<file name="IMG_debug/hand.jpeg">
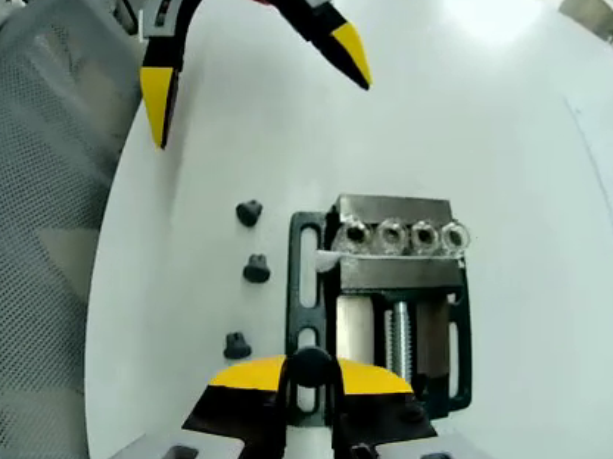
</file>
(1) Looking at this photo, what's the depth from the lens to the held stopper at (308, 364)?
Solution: ~4.9 inches
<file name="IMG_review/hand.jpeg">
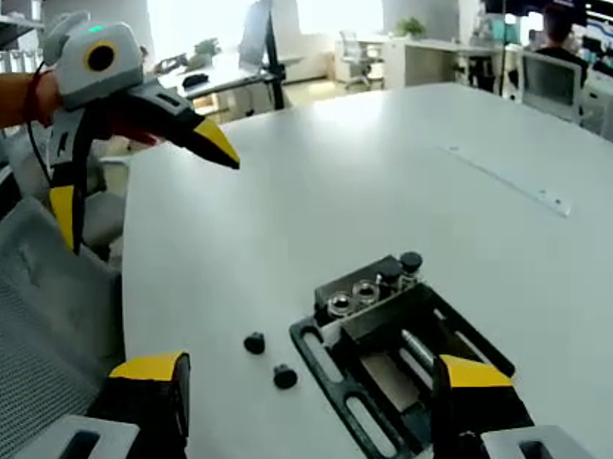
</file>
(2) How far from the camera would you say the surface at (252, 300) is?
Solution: ~12.1 inches
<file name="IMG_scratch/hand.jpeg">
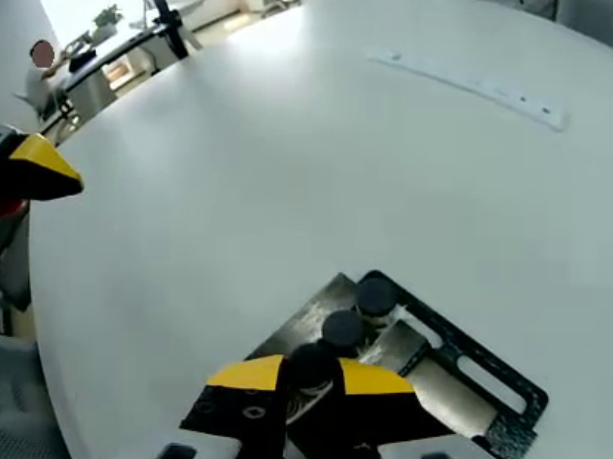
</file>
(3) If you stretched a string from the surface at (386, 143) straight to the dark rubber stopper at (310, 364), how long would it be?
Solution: ~9.4 inches
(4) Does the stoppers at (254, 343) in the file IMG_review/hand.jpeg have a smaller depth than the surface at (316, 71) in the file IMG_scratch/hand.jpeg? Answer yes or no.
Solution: yes
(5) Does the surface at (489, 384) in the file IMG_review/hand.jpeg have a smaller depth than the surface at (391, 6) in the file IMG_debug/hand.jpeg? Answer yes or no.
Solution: yes
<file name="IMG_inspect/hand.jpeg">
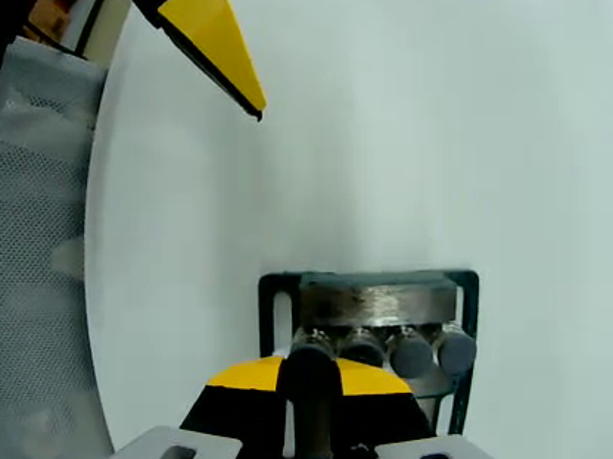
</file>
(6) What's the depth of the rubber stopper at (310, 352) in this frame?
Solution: ~4.8 inches
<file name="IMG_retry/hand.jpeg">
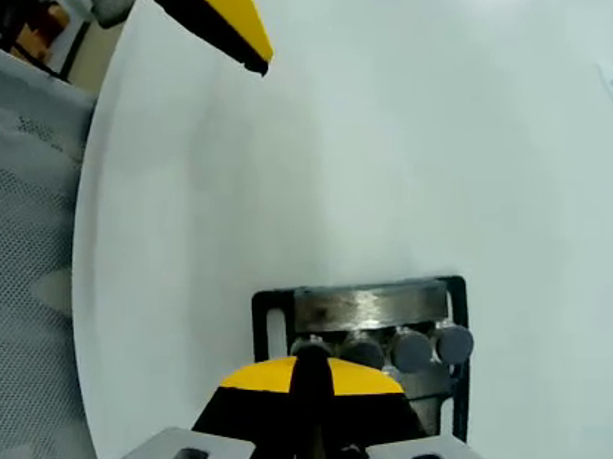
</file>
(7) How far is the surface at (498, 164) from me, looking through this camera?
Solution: ~8.1 inches
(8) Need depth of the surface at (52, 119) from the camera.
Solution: ~8.1 inches
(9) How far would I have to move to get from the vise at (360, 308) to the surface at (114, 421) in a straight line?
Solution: ~8.5 inches
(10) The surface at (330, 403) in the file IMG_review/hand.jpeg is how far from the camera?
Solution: ~8.4 inches
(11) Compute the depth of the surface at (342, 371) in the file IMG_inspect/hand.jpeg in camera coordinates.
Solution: ~3.8 inches
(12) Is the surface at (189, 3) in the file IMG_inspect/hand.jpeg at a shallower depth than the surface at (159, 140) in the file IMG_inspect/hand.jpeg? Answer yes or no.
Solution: yes
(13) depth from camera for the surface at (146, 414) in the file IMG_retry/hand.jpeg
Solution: ~7.2 inches
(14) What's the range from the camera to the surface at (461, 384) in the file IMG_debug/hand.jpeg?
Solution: ~7.6 inches
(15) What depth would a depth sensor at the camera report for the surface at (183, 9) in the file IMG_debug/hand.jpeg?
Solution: ~6.0 inches
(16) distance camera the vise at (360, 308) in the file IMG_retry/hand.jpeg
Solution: ~5.9 inches
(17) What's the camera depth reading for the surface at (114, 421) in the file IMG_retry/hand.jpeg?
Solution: ~7.1 inches
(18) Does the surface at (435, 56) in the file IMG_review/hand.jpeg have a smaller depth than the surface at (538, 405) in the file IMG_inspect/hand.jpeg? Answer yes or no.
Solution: no
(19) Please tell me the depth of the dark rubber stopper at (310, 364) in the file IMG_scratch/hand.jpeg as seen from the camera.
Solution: ~4.9 inches
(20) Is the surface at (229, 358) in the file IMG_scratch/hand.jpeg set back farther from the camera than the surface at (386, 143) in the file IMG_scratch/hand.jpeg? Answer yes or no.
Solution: no
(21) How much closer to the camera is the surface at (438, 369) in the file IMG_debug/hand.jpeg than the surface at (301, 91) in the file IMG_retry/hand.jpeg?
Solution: 1.7 inches
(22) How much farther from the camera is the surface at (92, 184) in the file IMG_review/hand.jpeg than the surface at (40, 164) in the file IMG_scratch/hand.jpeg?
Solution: 47.8 inches
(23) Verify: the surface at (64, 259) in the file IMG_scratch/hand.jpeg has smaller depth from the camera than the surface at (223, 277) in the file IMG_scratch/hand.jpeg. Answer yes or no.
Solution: no
